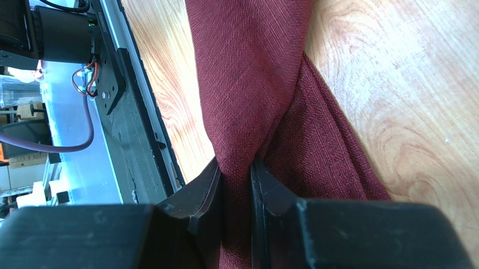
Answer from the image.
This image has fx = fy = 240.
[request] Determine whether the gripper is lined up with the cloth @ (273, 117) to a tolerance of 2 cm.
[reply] No.
